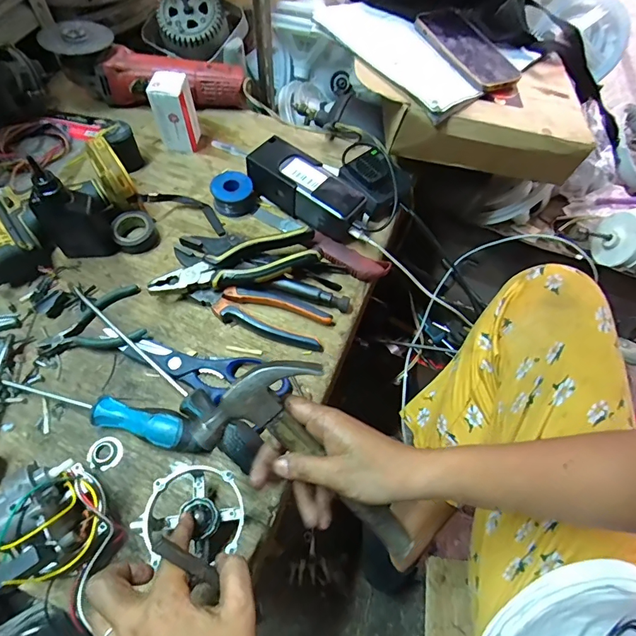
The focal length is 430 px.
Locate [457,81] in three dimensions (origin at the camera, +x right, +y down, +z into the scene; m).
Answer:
(0.191, -0.326, 0.591)

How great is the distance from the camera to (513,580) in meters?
0.429

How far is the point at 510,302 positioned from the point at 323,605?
51.4 cm

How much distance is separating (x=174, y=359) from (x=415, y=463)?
0.271 meters

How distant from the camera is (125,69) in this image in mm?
622

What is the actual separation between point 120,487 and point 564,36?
0.826 meters

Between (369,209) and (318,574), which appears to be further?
(318,574)

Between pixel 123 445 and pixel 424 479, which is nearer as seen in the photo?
pixel 424 479

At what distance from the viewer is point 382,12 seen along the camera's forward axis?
24.28 inches

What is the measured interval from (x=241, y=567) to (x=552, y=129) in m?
0.610

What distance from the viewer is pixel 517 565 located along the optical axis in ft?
1.413

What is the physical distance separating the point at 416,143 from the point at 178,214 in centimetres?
32.6

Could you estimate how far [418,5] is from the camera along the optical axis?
2.038ft

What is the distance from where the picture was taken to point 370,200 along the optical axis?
55.2 cm

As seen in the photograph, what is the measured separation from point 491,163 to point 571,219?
0.275 meters

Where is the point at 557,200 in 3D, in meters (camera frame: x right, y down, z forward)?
(0.462, -0.226, 0.830)

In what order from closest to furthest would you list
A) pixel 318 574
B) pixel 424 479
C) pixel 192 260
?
pixel 424 479, pixel 192 260, pixel 318 574

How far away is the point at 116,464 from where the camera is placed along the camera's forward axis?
1.367ft

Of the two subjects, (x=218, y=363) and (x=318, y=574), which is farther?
(x=318, y=574)

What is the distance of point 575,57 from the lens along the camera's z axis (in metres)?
0.635

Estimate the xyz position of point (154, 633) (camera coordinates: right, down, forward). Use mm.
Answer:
(-105, 203, 276)

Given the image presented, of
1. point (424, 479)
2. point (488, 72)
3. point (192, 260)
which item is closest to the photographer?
point (424, 479)

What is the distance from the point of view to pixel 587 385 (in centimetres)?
45.1
